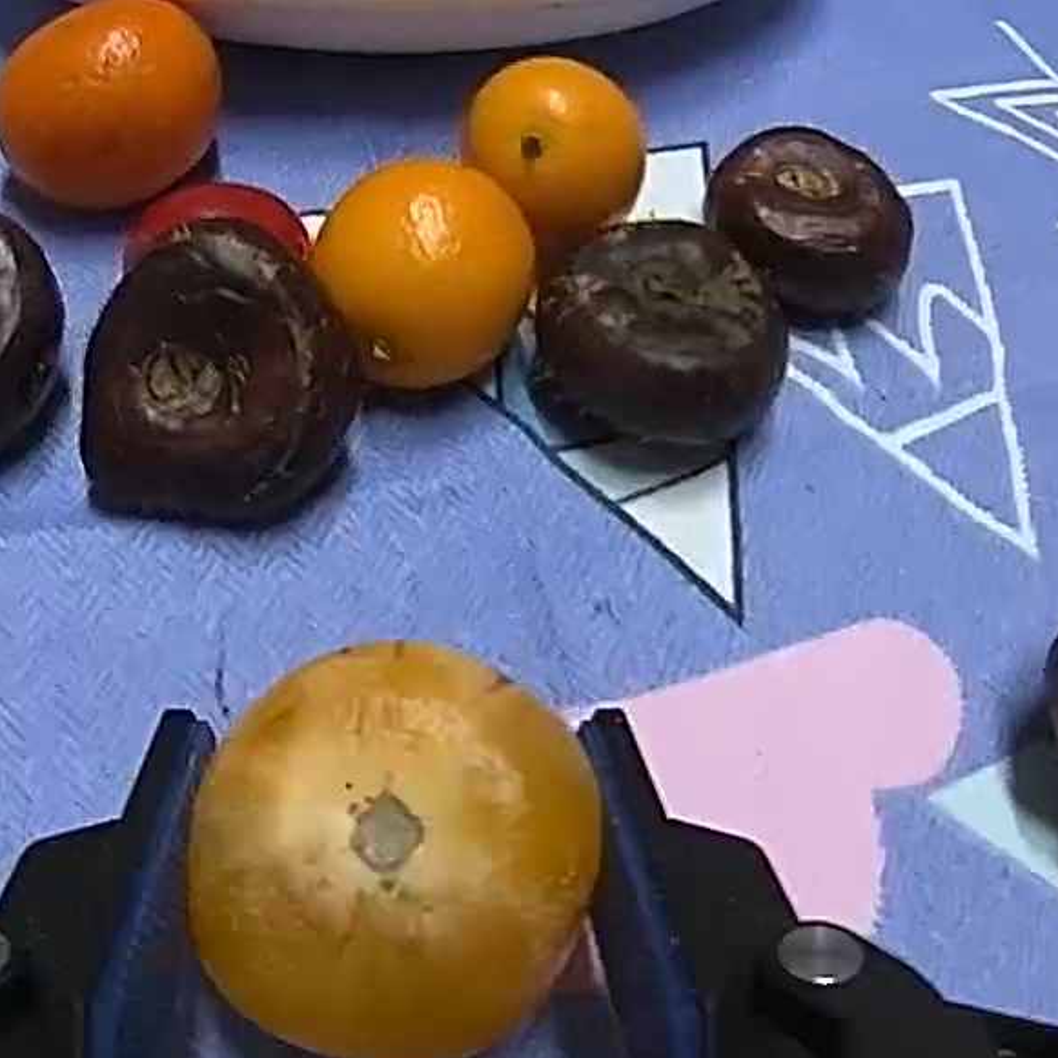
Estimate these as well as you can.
Q1. A crop window is centered on the dark chestnut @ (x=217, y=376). To re-center it on the dark brown round fruit @ (x=803, y=203), which way should it slide, left or right?
A1. right

Q2. If a robot mixed up left and right and fetched what it thought was the left one of the dark chestnut and the dark brown round fruit @ (x=803, y=203) in this image, which would it bring, the dark chestnut or the dark brown round fruit @ (x=803, y=203)?
A2. the dark brown round fruit

